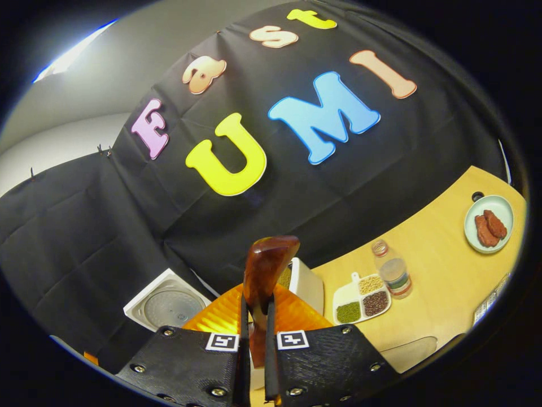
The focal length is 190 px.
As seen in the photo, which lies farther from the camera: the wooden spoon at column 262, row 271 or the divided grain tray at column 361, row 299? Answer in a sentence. Of the two, the wooden spoon at column 262, row 271 and the divided grain tray at column 361, row 299, the farther is the divided grain tray.
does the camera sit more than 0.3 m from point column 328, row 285 yes
